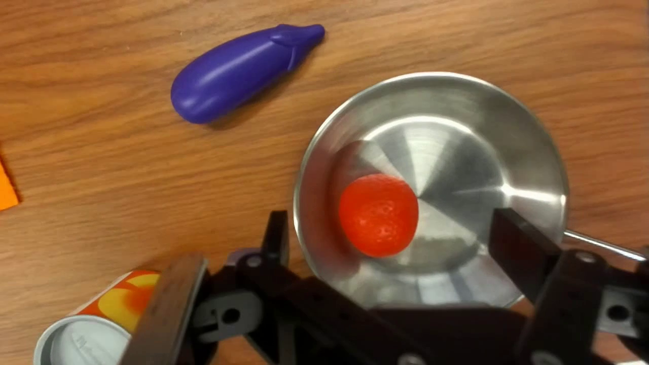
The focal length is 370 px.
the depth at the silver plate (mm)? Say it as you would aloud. two hundred seventeen millimetres
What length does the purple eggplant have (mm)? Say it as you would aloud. ninety millimetres
